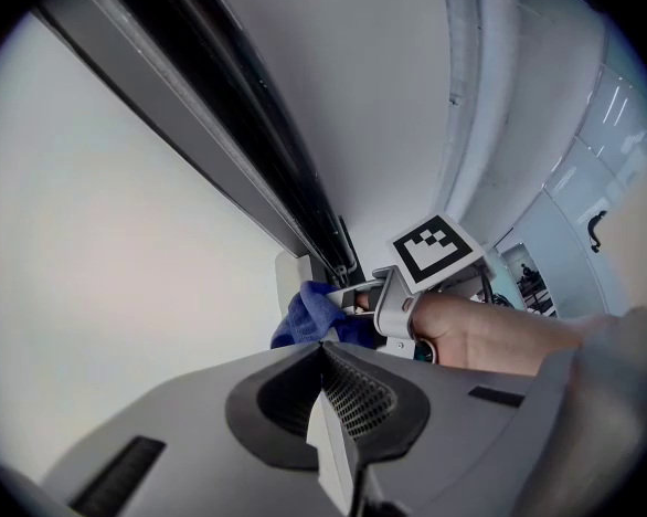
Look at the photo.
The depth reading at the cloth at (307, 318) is 18.0cm.
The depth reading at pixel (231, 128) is 7.0cm.
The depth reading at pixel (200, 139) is 10.9cm.
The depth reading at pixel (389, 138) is 23.1cm.
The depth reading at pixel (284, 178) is 11.8cm.
